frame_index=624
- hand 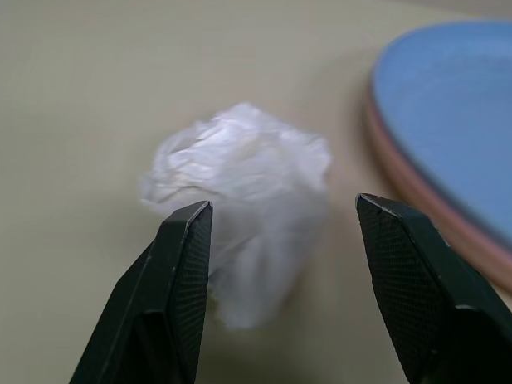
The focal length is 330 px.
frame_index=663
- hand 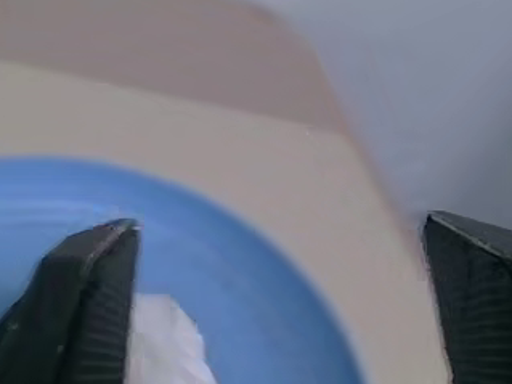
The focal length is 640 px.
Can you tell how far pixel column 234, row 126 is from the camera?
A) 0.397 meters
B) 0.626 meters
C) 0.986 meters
A) 0.397 meters
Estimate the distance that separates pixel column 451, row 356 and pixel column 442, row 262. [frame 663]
0.014 meters
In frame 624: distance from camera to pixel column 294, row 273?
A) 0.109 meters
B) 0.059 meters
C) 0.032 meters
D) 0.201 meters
A) 0.109 meters
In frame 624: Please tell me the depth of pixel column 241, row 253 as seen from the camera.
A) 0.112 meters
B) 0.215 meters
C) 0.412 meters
A) 0.112 meters
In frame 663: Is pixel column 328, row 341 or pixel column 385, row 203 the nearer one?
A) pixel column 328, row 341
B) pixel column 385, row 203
A) pixel column 328, row 341
